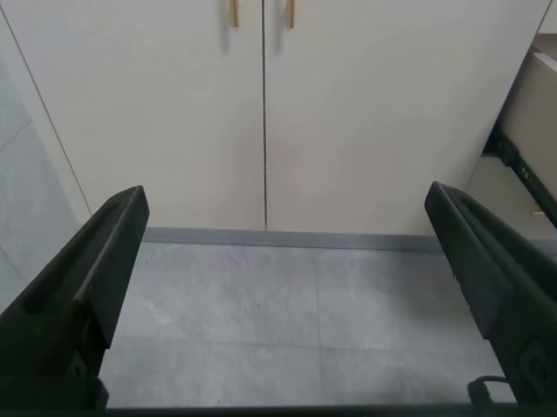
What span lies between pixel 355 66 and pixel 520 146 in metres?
0.306

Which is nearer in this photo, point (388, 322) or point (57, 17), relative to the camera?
point (57, 17)

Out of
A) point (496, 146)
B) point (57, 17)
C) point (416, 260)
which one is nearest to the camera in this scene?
point (57, 17)

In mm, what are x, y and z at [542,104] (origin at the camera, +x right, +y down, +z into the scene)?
(399, -157, 586)

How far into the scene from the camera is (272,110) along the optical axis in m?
0.675

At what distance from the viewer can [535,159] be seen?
0.607 metres

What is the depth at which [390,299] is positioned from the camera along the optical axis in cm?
88.2

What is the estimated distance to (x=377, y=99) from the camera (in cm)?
65.5

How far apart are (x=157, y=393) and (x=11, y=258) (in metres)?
0.370

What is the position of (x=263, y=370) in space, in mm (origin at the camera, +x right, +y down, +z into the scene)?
(-31, 328, 756)

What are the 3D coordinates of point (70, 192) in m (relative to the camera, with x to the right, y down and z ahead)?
(-0.468, -0.035, 0.819)

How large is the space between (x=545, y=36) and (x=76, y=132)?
2.725 feet

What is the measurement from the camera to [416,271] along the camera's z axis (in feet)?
3.092

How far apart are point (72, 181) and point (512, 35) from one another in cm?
85.3

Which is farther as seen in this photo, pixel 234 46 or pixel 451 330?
pixel 451 330

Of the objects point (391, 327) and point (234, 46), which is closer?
point (234, 46)

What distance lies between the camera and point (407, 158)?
2.425 feet

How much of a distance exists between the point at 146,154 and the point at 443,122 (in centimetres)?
56.3

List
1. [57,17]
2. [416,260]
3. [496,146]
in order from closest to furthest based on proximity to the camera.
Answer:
1. [57,17]
2. [496,146]
3. [416,260]

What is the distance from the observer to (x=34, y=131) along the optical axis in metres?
0.702

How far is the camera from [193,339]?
79.8 cm

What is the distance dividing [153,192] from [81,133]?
0.185 metres

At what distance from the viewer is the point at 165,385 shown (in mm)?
726
